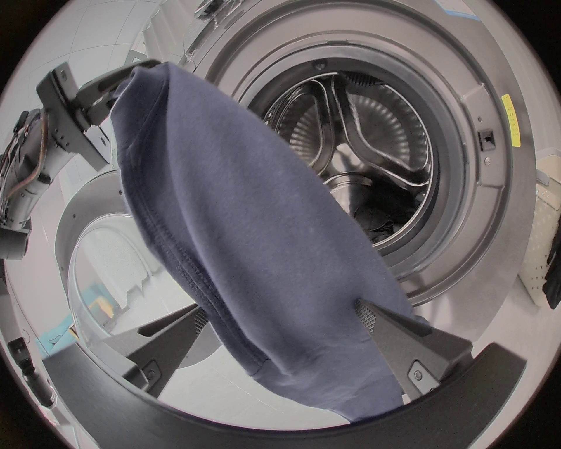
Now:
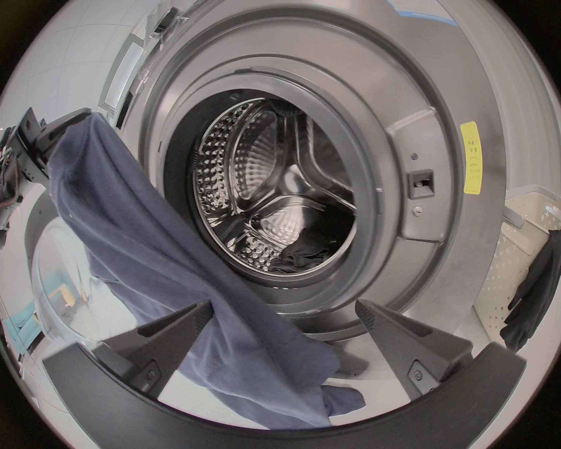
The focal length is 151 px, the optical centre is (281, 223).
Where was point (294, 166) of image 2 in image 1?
[343, 145]
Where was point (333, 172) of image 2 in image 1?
[381, 147]
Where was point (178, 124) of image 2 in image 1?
[256, 94]
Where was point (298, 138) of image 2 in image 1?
[343, 118]
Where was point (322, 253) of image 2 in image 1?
[387, 225]
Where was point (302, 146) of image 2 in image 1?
[348, 125]
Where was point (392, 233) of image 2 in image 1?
[474, 181]
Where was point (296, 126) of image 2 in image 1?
[339, 106]
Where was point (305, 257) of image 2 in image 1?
[372, 231]
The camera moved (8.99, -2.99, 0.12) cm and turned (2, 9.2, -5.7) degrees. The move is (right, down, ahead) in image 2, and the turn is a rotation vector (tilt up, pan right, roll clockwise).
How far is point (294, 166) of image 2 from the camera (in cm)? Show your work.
Match in image 1: (343, 145)
Lens distortion: too large to triangulate
Estimated depth: about 39.5 cm
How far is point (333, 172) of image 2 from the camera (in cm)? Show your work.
Match in image 1: (381, 147)
Lens distortion: too large to triangulate
Estimated depth: about 37.2 cm
